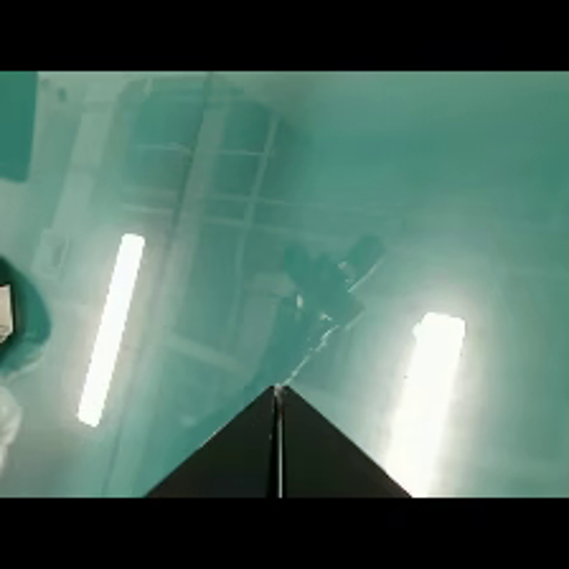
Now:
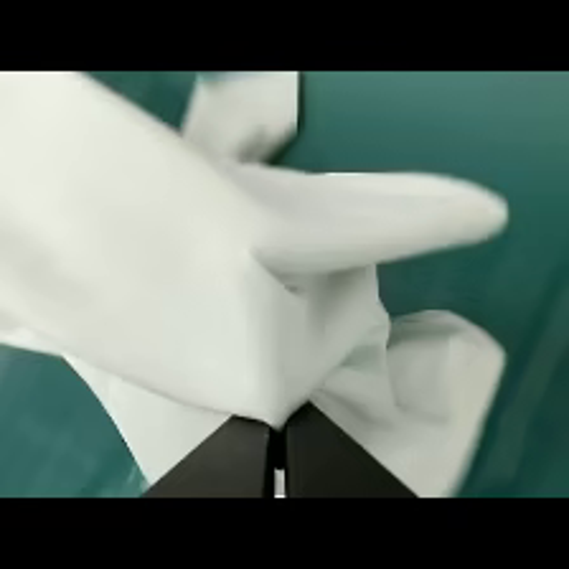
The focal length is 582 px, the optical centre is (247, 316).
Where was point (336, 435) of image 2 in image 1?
on the gripper
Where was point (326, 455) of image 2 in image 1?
on the gripper
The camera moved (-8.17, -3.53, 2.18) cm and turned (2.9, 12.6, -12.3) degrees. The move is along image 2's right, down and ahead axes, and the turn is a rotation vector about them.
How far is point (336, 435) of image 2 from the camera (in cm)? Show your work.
In image 1: it moves with the camera, so can't triangulate
Depth by eye: about 13.3 cm
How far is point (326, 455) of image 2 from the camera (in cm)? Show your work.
In image 1: it moves with the camera, so can't triangulate
Depth by eye: about 12.2 cm
